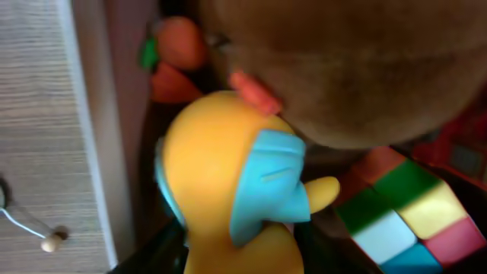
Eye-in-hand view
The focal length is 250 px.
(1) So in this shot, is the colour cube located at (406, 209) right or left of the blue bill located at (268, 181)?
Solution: Right.
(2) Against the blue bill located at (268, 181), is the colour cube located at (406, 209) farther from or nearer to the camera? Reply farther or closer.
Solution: Farther.
